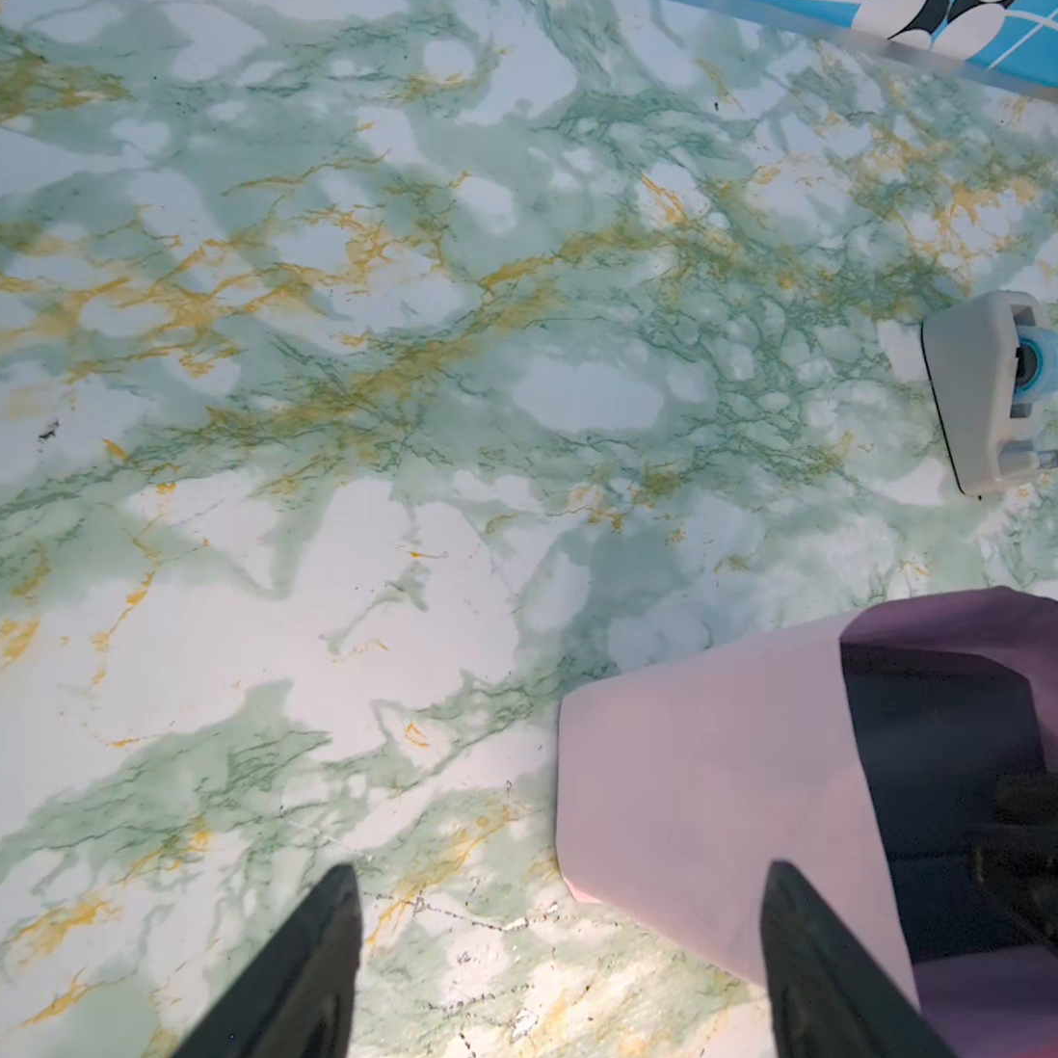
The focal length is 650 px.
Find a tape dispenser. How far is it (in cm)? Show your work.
Location: (987, 390)
Endpoints: (980, 295), (1024, 479)
Size in pixels = sqrt((1024 - 980)^2 + (479 - 295)^2) = 189 px
Real size ≈ 11.3 cm
Distance from the camera = focal length * real size / size in pixels = 650 * 11.3 / 189 = 38.9 cm
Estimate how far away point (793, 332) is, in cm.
40.4
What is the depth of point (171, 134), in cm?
28.3
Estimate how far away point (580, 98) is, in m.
0.372
